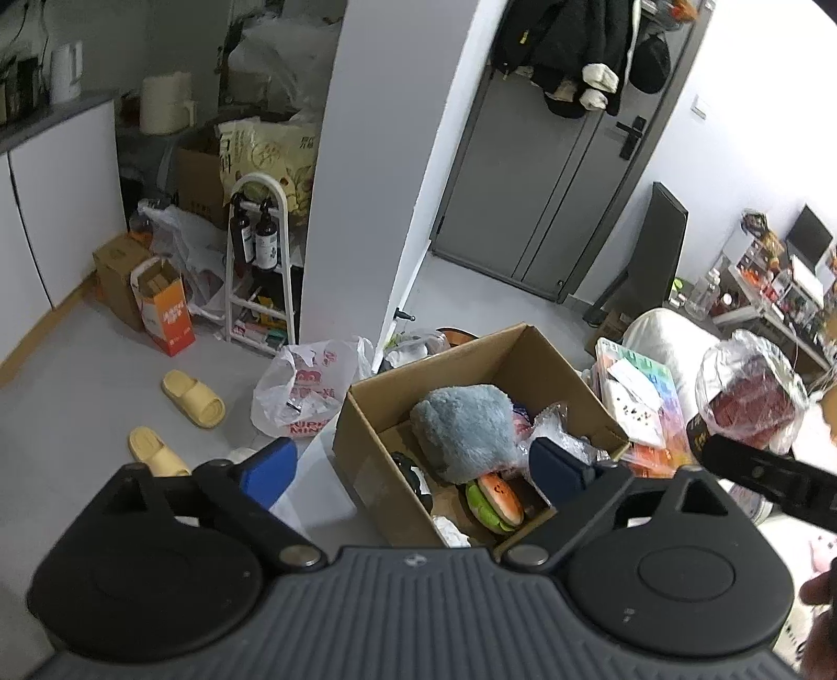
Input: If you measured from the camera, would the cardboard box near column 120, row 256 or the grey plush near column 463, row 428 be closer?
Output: The grey plush
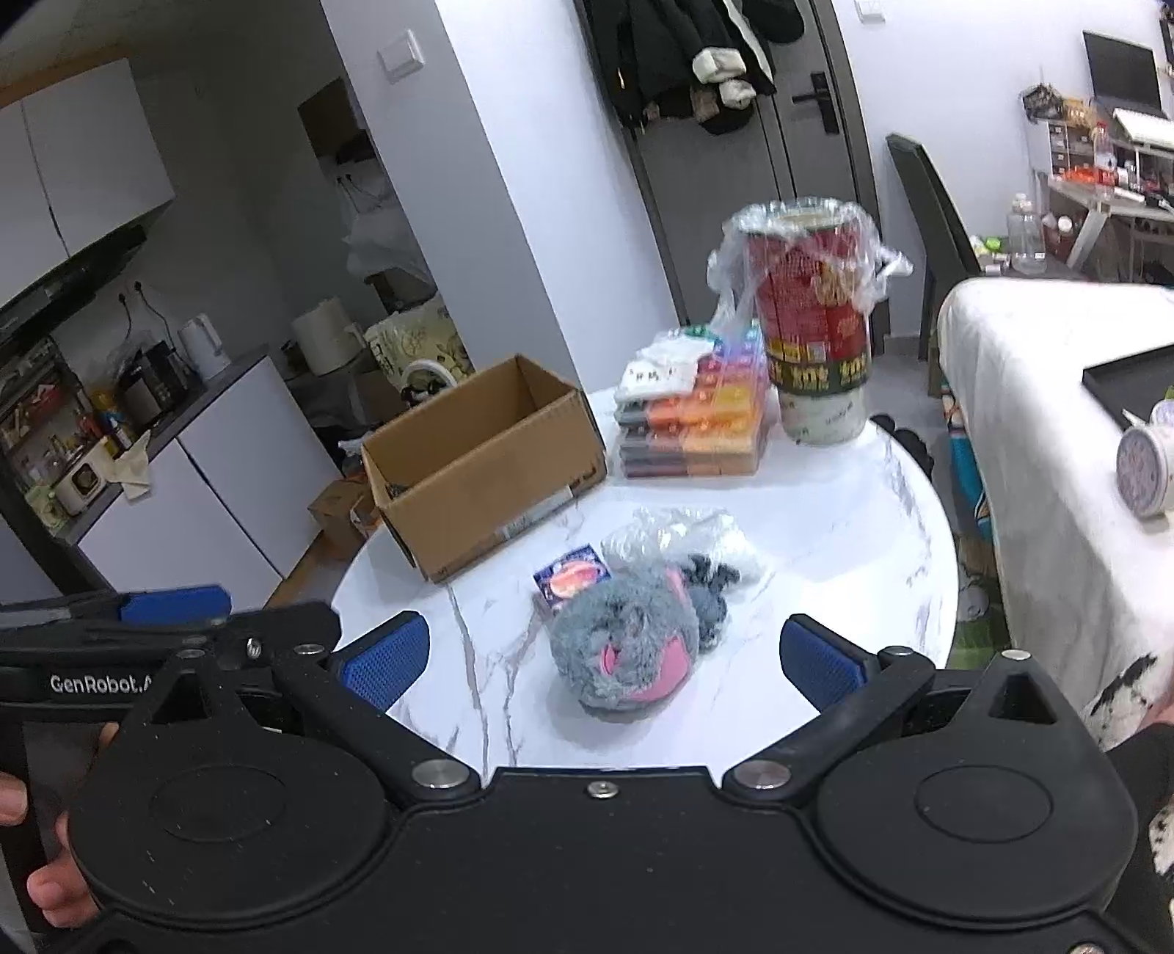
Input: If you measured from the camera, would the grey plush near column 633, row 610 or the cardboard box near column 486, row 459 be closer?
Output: The grey plush
